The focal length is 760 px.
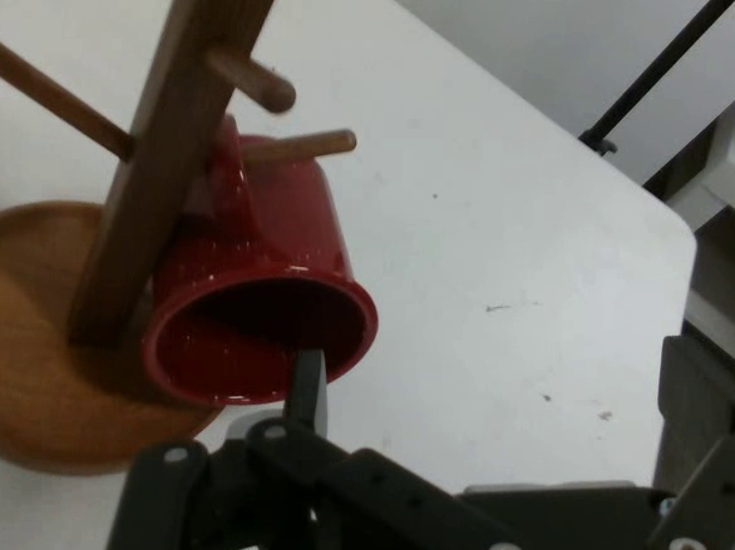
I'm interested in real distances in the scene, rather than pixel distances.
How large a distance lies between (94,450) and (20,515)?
0.123 ft

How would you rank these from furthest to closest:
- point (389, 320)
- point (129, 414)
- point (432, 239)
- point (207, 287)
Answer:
point (432, 239) > point (389, 320) > point (129, 414) > point (207, 287)

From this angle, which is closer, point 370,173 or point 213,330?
point 213,330

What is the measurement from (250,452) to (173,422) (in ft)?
0.748

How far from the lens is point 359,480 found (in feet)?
0.379

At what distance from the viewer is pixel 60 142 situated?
1.450 ft

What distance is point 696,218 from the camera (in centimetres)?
106.8

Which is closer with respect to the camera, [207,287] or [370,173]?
[207,287]

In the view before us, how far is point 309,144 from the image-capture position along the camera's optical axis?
292 mm

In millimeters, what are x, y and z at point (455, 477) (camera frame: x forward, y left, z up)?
(420, -49, -112)

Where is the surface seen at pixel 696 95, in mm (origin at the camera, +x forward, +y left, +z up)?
(1009, -432, 236)

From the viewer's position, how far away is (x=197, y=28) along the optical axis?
0.756ft

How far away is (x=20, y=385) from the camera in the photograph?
13.14 inches

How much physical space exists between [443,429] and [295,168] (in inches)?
7.19

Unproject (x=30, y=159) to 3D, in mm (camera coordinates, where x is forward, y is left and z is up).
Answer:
(426, 188, 64)

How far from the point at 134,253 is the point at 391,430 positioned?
0.594 ft

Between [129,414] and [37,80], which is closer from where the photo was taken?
[37,80]

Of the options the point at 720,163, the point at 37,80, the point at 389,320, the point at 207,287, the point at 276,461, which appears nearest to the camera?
the point at 276,461

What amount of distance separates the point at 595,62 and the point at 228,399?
0.890 meters

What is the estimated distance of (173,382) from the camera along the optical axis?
323mm

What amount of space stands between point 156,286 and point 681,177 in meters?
1.097

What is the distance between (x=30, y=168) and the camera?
0.422 meters

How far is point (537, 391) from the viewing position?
0.490m
